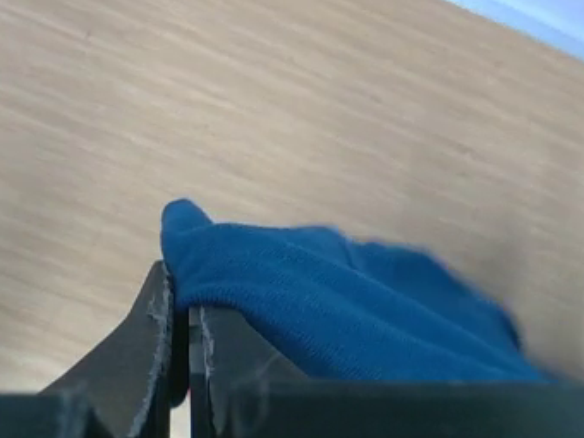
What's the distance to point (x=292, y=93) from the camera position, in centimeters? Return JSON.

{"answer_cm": 63}

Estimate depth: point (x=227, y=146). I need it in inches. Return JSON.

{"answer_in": 23}

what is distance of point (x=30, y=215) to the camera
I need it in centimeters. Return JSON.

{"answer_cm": 52}

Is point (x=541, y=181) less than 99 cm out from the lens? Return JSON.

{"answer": true}

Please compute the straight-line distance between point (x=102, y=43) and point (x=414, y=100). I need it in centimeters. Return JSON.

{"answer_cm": 31}

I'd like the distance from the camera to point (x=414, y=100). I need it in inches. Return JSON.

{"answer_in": 27}

